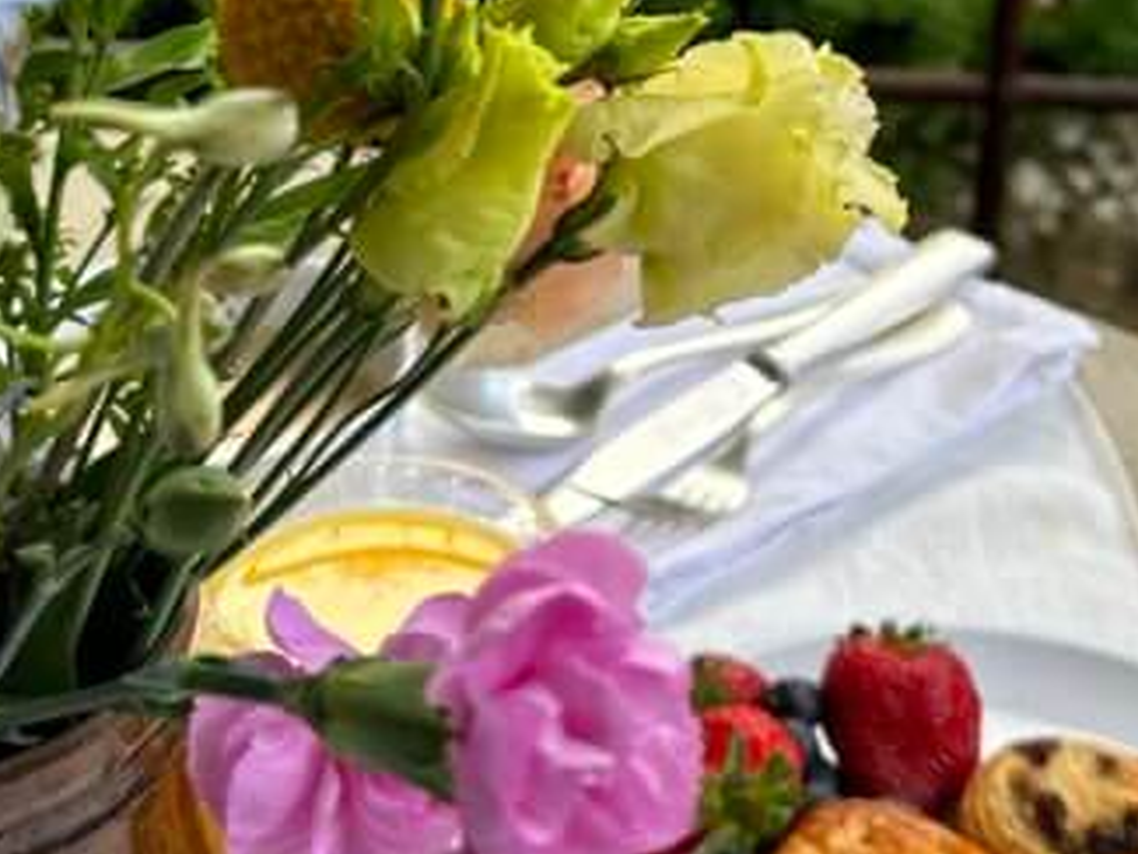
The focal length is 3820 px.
[request] Is the breadth of the butter knife smaller than 3.3 cm?
[reply] yes
[request] The white folded napkin is how far from the camera in cm? Digits only.
[reply] 102.4
